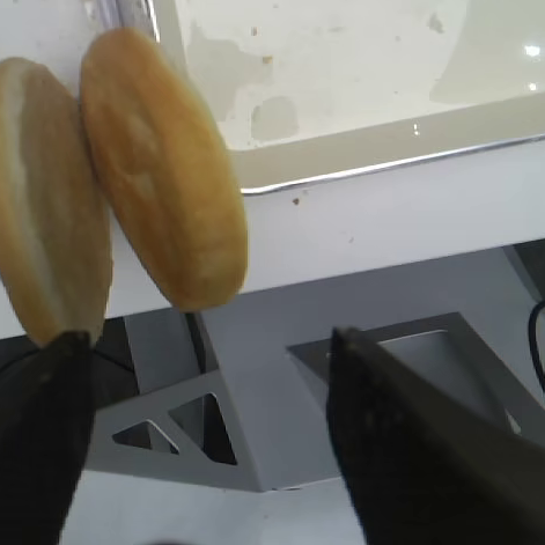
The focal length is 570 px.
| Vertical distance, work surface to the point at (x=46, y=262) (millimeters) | 95 |
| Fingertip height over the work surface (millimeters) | 133 |
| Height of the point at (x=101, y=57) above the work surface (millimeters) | 52 |
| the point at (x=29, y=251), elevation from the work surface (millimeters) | 98 |
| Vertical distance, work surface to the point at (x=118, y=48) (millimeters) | 61 |
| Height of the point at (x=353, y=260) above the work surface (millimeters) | 0 |
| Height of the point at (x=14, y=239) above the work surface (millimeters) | 97 |
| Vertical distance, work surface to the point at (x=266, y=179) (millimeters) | 22 |
